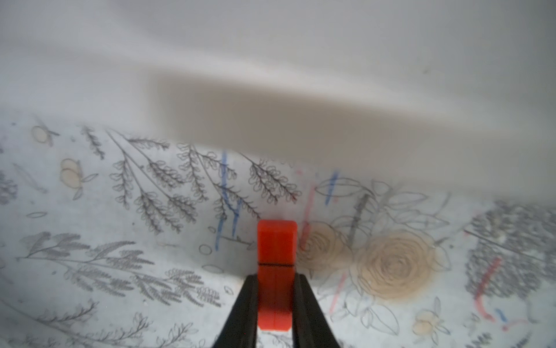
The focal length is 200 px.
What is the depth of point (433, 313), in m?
0.11
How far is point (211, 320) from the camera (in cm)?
11.2
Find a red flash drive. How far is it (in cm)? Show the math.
Location: (276, 232)
Opposite edges: (257, 274), (294, 276)
Size in pixels = √((294 − 257)² + (276 − 274)²) = 37 px
Actual size ≈ 1.6 cm
Depth = focal length × actual size ÷ size in pixels = 200 × 1.6 ÷ 37 = 8.6 cm
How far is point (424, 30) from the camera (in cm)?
6.8
